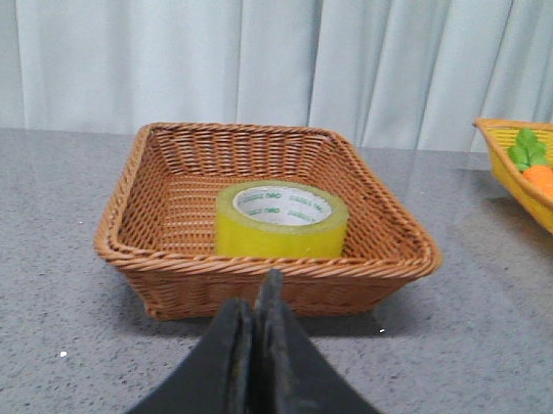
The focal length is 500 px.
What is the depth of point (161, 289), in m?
0.336
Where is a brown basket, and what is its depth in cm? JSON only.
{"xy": [157, 227], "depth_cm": 46.7}
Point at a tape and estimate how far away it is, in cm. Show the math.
Location: (304, 229)
Endpoints: (216, 218), (347, 218)
Size in pixels = 347 - 216 = 131 px
True size ≈ 10.4 cm
Distance = focal length * true size / size in pixels = 500 * 10.4 / 131 = 39.7 cm
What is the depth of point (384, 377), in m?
0.330
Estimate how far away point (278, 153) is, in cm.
62.2
